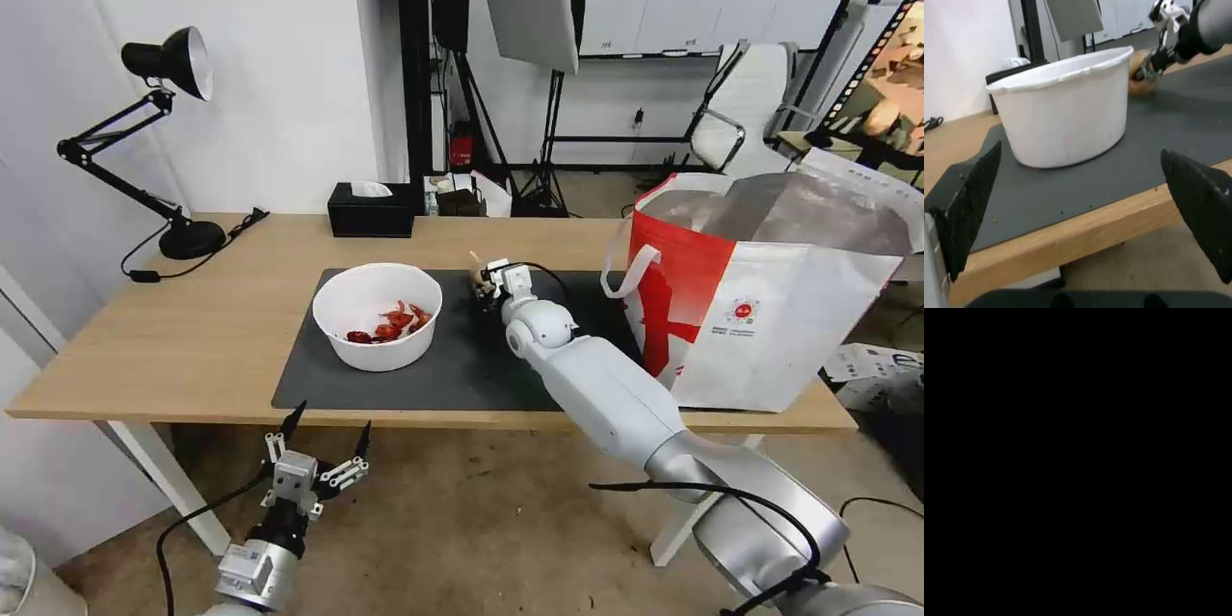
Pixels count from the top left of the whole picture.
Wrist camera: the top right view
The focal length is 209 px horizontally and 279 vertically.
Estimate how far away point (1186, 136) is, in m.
0.28
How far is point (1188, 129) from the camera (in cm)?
29.7
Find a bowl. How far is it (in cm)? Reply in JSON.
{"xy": [1064, 111], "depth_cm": 24.3}
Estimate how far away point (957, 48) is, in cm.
72.0
